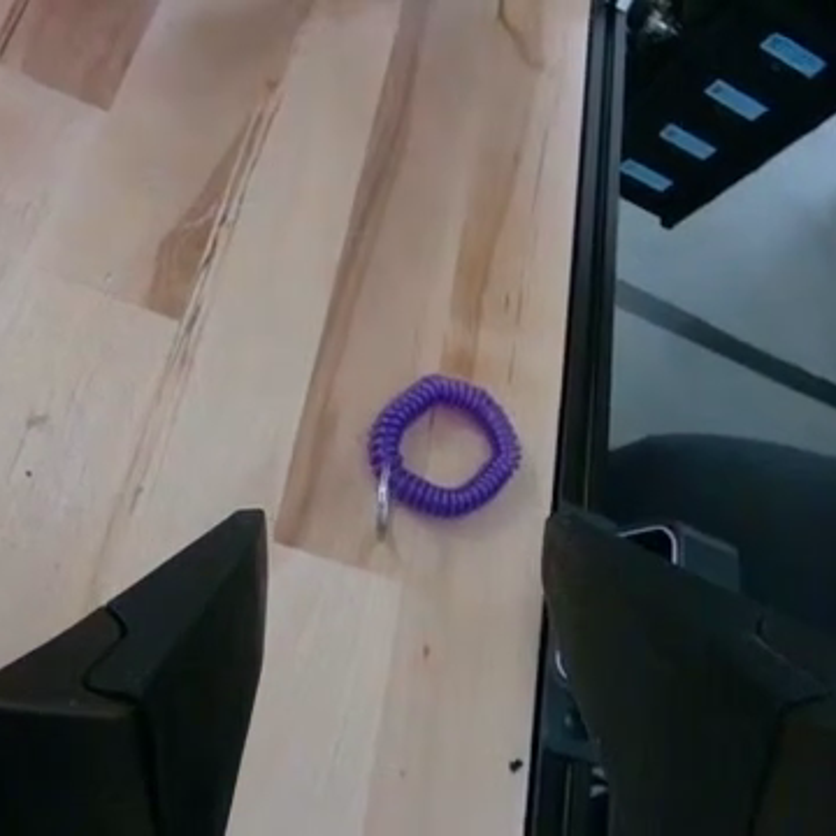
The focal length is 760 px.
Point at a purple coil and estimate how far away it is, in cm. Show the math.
Location: (435, 500)
Opposite edges: (394, 400), (491, 496)
Apparent size = sqrt((491 - 394)**2 + (496 - 400)**2) = 136 px
Physical size ~ 4.4 cm
Depth = focal length * physical size / apparent size = 760 * 4.4 / 136 = 24.6 cm
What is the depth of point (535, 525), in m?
0.253
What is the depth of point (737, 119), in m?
0.525
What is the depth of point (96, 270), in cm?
22.4
